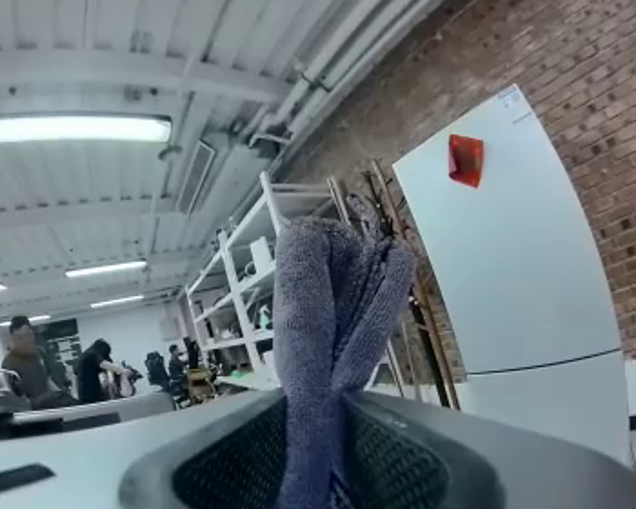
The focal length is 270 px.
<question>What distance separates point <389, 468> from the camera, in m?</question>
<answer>About 0.075 m.</answer>
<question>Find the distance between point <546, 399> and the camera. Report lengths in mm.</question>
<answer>About 667 mm.</answer>
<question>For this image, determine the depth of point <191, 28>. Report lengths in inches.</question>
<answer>About 53.3 in.</answer>
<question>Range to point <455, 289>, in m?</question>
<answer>About 0.900 m.</answer>
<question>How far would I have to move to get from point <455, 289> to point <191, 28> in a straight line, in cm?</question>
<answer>About 204.4 cm.</answer>
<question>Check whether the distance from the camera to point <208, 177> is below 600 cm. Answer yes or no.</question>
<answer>Yes.</answer>
